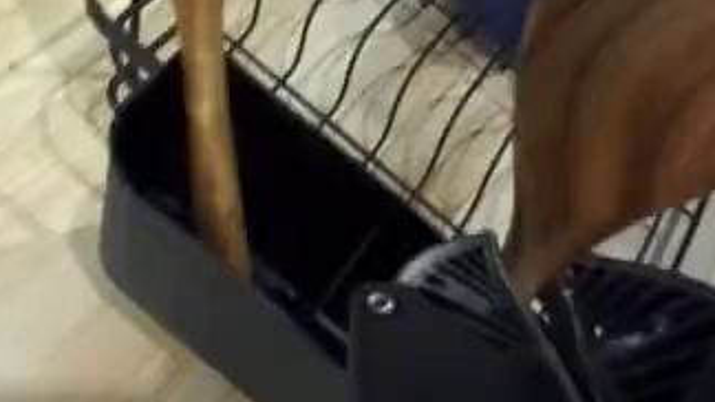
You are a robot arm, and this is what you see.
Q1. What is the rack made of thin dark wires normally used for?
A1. It is normally used for holding washed dishes while they dry.

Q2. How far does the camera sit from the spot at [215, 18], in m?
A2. 0.218 m

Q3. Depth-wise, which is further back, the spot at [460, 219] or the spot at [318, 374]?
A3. The spot at [460, 219]

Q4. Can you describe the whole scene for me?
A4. A dark, open container with a wooden handle standing in it sits against a black wire rack on a pale, wood-look surface. A blurry brown wooden object comes in from the right, and black gripper parts with ribbed fingers show at the bottom right. A bit of something dark blue is visible near the top.

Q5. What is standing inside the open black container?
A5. A wooden stick or handle

